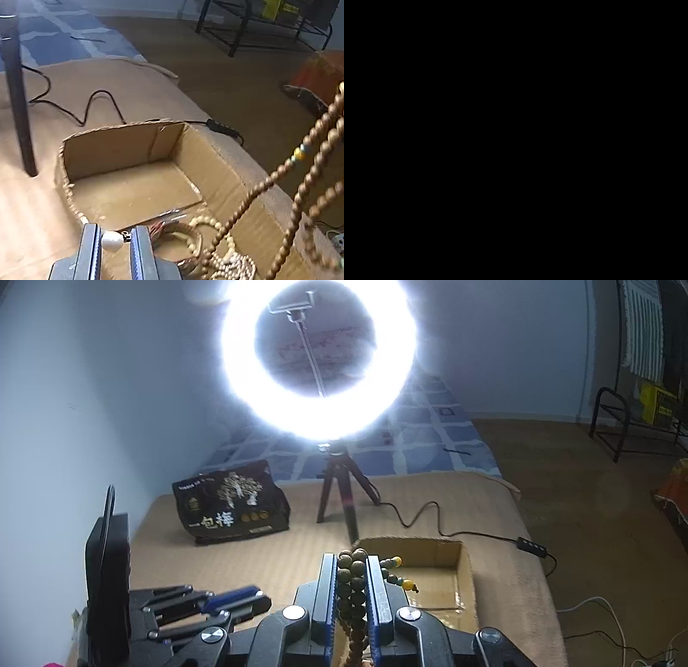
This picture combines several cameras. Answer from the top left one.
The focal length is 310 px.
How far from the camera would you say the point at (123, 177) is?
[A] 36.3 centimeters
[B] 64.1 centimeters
[A] 36.3 centimeters
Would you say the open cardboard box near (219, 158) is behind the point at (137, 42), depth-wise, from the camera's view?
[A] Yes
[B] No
[B] No
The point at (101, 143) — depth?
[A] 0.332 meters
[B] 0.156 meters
[A] 0.332 meters
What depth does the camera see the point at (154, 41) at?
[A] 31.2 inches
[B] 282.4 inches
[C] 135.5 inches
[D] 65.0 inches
[D] 65.0 inches
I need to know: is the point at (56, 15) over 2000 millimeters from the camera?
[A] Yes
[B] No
[B] No
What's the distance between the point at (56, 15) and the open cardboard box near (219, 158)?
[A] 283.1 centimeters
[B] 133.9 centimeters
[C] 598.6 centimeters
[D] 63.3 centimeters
[D] 63.3 centimeters
